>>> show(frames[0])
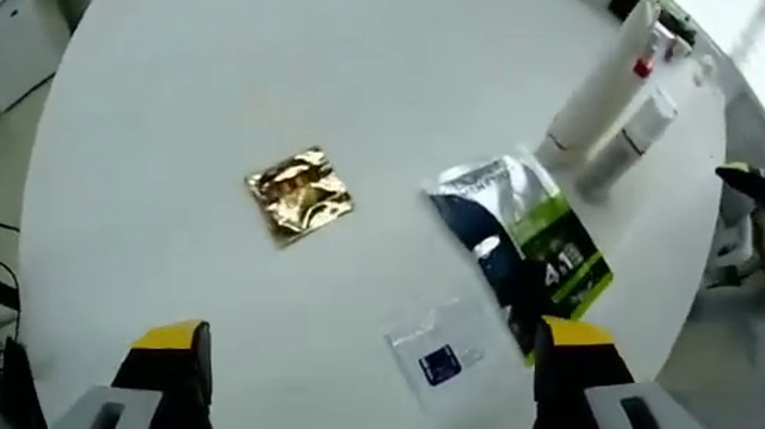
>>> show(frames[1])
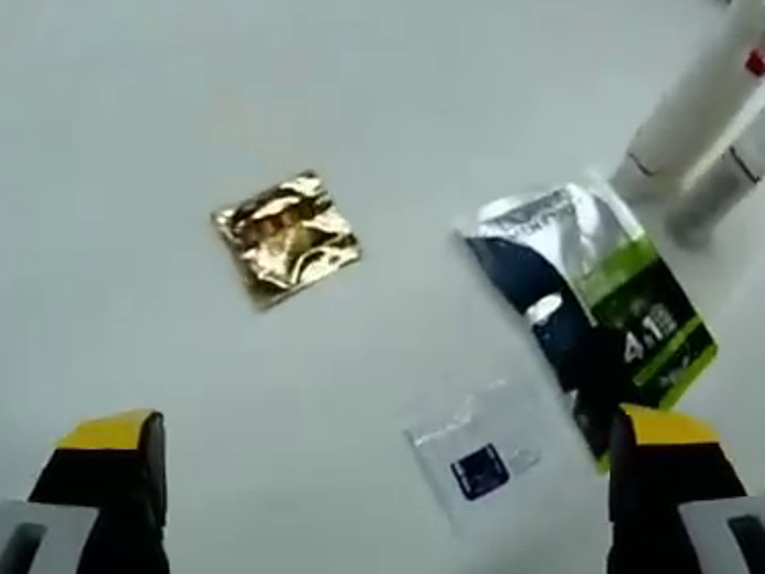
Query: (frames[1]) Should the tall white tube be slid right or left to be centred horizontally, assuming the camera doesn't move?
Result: left
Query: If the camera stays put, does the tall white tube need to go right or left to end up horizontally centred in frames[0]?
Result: left
